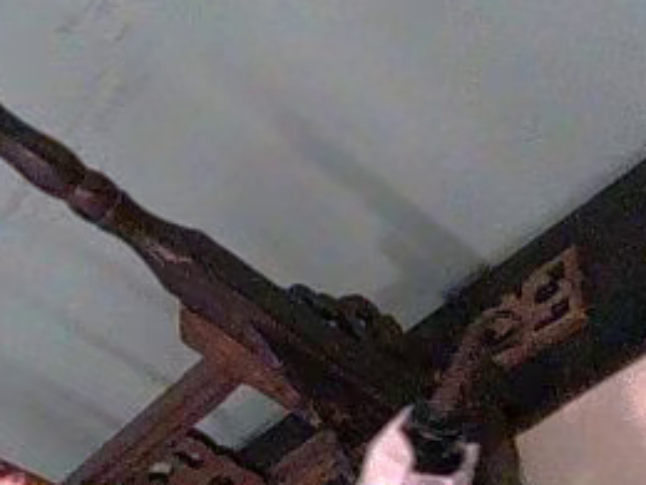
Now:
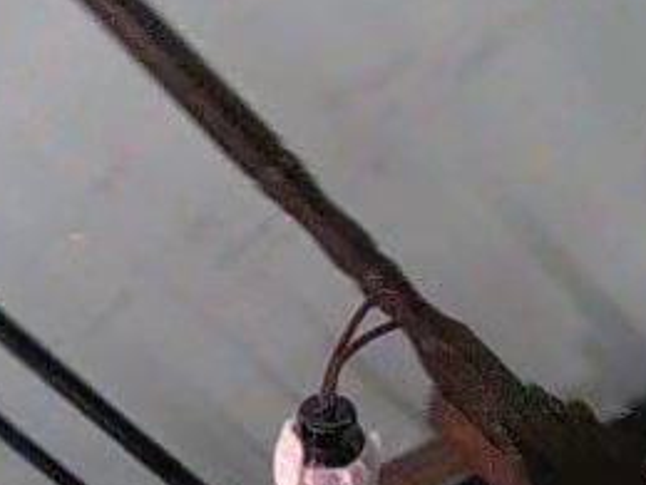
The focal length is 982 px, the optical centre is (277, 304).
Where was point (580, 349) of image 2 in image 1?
[377, 246]
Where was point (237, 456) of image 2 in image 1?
[62, 420]
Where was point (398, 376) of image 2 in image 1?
hidden
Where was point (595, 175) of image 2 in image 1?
[348, 63]
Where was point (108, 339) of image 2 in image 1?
out of view
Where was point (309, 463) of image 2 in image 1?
moved
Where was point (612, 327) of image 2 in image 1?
[405, 220]
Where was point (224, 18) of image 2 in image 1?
out of view
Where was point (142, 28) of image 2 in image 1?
out of view
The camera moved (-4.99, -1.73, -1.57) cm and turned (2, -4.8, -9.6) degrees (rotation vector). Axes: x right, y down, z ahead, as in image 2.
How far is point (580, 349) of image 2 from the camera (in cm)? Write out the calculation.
Match in image 1: (377, 246)
Lens distortion: small
Corrected for the turn = (377, 246) rotated by (-2, 4.8, 9.6) degrees = (466, 304)
Parallax in x = 466 − 580 = -114 px
Pixels from centre = 466 − 277 = 189 px
Depth = (focal length × move right − pixels from centre × move ahead) / parallax = (982 × (-4.99) − 189 × (-1.57)) / (-114) = (-4900.18 − (-296.73)) / (-114) = -4603.45 / (-114) = 40.4 cm
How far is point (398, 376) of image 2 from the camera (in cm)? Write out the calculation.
Match in image 1: hidden, so can't triangulate
Depth by eye ≈ 44.6 cm
